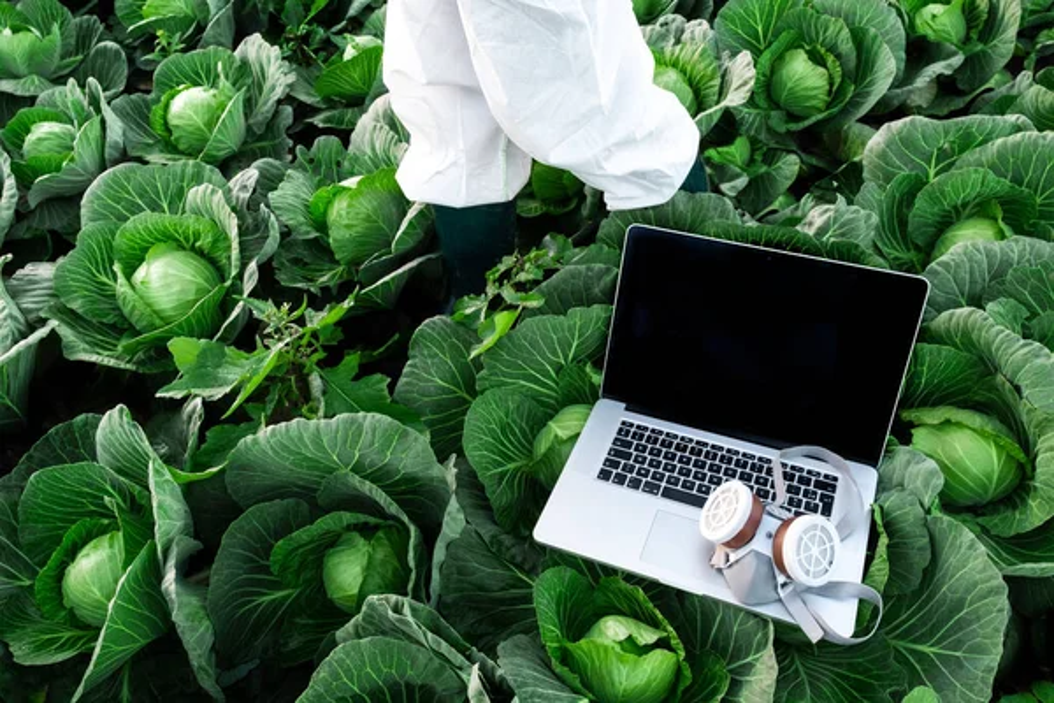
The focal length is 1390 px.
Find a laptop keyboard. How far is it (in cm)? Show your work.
Pixel: (707, 470)
Edges: (608, 454), (833, 492)
Size in pixels = sqrt((833 - 608)**2 + (492 - 454)**2) = 228 px
Physical size ~ 25.1 cm
Distance = focal length * physical size / size in pixels = 1390 * 25.1 / 228 = 153.0 cm
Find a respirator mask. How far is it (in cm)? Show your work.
Pixel: (786, 545)
Edges: (724, 484), (873, 633)
Size in pixels = sqrt((873 - 724)**2 + (633 - 484)**2) = 211 px
Physical size ~ 20.9 cm
Distance = focal length * physical size / size in pixels = 1390 * 20.9 / 211 = 137.7 cm
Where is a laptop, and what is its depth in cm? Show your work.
Pixel: (731, 401)
Edges: (584, 556), (861, 268)
Size in pixels = sqrt((861 - 584)**2 + (556 - 268)**2) = 400 px
Physical size ~ 43.6 cm
Distance = focal length * physical size / size in pixels = 1390 * 43.6 / 400 = 151.5 cm
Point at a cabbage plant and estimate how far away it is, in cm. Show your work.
Pixel: (320, 533)
Edges: (220, 665), (406, 427)
Size in pixels = sqrt((406 - 220)**2 + (665 - 427)**2) = 302 px
Physical size ~ 32.6 cm
Distance = focal length * physical size / size in pixels = 1390 * 32.6 / 302 = 150.0 cm
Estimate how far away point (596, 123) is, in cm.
150.6
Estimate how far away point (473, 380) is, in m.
1.666
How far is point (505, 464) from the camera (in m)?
1.554
